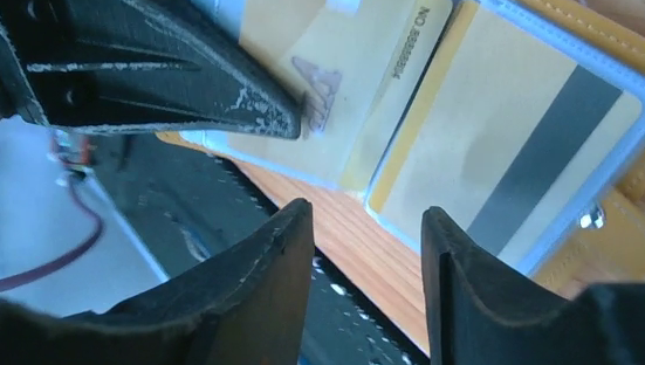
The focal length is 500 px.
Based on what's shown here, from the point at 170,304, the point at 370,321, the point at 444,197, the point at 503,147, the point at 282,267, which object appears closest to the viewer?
the point at 170,304

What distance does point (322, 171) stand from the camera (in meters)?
0.18

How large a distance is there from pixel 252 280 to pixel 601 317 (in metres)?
0.07

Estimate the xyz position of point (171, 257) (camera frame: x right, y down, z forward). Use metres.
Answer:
(-0.105, 0.053, 0.377)

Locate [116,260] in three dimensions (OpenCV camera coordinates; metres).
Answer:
(-0.170, 0.064, 0.450)

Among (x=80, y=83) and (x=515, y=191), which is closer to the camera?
(x=515, y=191)

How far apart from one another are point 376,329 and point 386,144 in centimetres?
11.8

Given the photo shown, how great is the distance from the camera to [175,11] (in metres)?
0.14

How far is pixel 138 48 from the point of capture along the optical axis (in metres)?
0.16

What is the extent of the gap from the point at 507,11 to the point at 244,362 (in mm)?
99

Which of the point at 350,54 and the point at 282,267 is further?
the point at 350,54

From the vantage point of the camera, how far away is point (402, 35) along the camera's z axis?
0.451 ft

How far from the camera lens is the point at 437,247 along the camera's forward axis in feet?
0.34

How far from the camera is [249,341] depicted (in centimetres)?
8.7

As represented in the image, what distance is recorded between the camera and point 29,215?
608 millimetres

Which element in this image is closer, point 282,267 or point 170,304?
point 170,304

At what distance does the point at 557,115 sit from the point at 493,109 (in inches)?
0.69

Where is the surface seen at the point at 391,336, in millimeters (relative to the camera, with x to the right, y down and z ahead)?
(34, 73, 242)

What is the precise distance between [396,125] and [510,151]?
1.51 inches

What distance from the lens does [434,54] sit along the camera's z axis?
0.14m

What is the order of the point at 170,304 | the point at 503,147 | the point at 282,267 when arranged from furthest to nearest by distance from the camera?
the point at 503,147
the point at 282,267
the point at 170,304

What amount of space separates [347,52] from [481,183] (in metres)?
0.06

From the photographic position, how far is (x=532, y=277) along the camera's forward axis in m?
0.17
